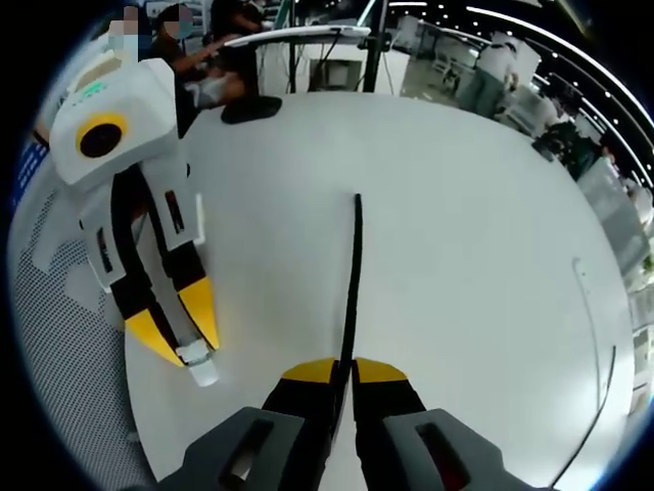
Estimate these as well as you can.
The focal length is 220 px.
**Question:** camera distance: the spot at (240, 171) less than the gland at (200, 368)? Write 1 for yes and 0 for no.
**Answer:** 0

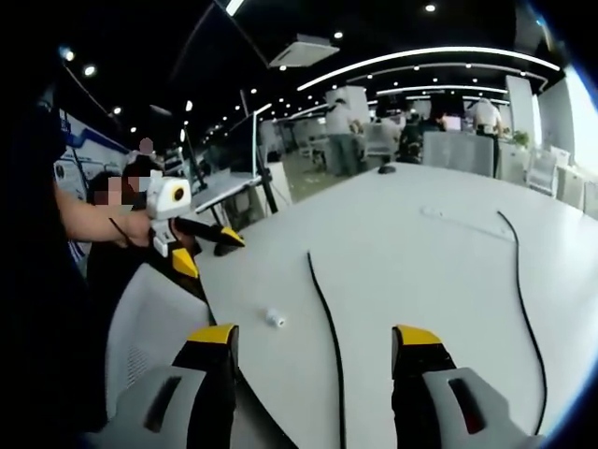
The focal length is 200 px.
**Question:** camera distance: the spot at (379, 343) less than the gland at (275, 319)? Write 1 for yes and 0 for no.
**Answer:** 1

